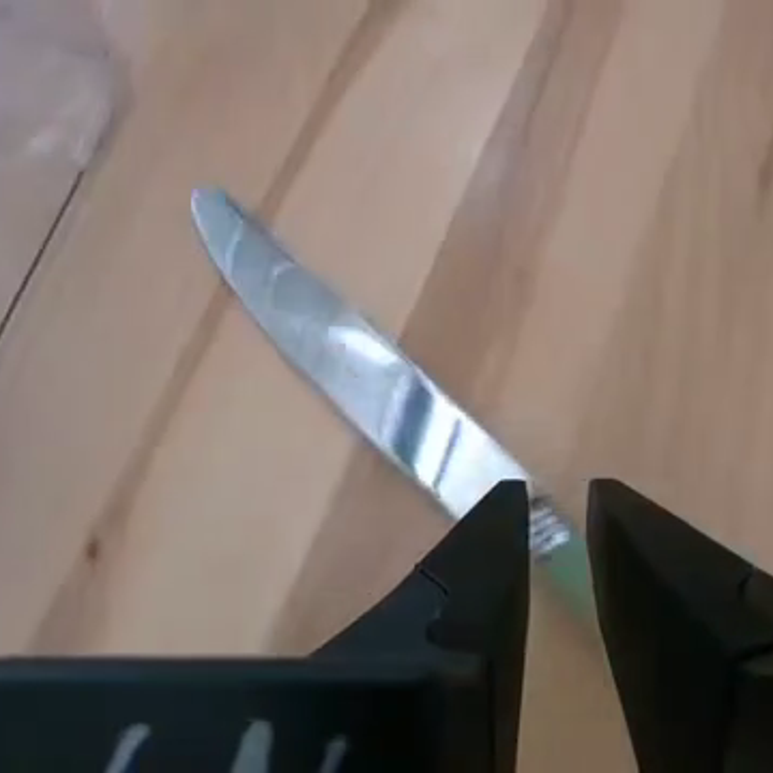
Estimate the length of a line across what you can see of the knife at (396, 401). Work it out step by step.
True size ≈ 1.8 cm
Opposite edges: (365, 435), (424, 373)
Size in the image = √((424 - 365)² + (435 - 373)²) = 86 px
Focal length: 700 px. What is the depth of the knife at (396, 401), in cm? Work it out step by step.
Distance = focal length × true size / size in the image = 700 × 1.8 / 86 = 14.7 cm
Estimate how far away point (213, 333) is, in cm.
15.0
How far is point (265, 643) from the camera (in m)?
0.134
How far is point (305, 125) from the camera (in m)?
0.168
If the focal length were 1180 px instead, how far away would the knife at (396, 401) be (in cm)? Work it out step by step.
Distance = focal length × true size / size in the image = 1180 × 1.8 / 86 = 24.7 cm
